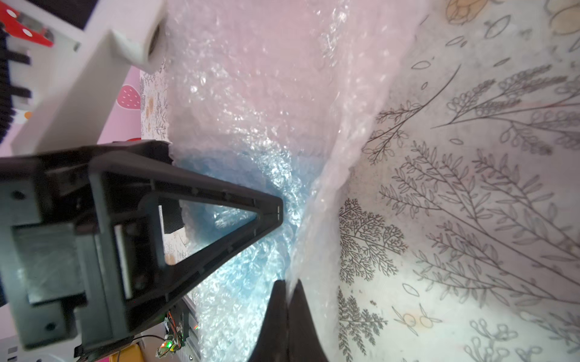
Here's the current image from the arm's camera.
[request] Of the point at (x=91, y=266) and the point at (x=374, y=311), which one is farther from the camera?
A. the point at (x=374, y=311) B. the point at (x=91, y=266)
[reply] A.
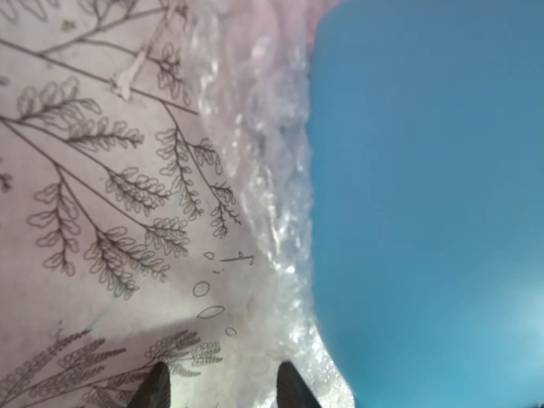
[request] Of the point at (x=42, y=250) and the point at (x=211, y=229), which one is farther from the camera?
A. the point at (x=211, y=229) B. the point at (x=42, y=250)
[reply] A.
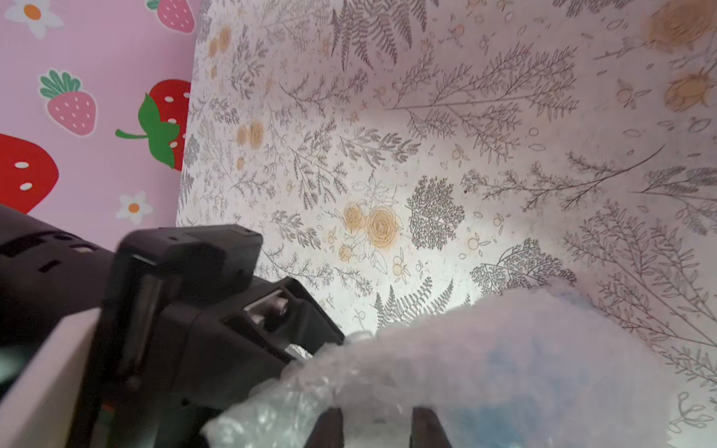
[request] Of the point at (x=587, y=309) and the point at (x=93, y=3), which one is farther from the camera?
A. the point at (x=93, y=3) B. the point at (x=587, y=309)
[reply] A.
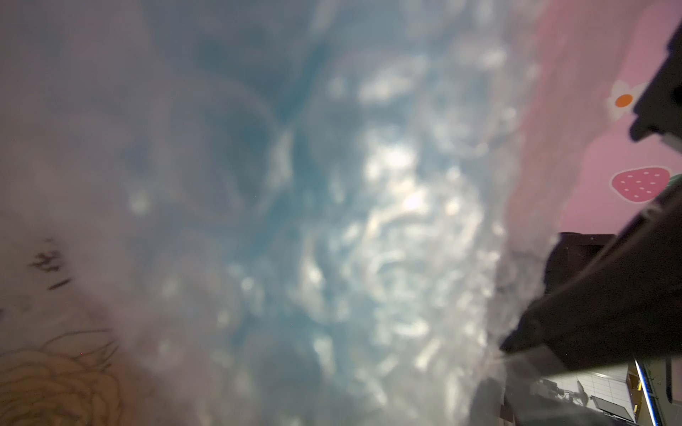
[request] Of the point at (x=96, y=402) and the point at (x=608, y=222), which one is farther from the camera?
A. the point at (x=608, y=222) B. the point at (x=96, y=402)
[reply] A.
